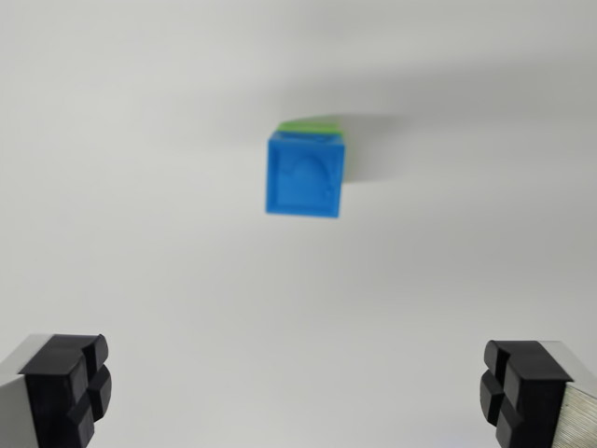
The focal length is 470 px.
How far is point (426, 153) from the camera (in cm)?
43.3
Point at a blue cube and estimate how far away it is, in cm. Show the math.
Position in the image: (305, 162)
Endpoints: (268, 172), (341, 176)
Size in the image = √((341 - 268)² + (176 - 172)²) = 73 px
Physical size ≈ 5.2 cm
Distance from the camera = focal length × physical size / size in the image = 470 × 5.2 / 73 = 33.5 cm
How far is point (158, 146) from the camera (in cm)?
43.5
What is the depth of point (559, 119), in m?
0.423
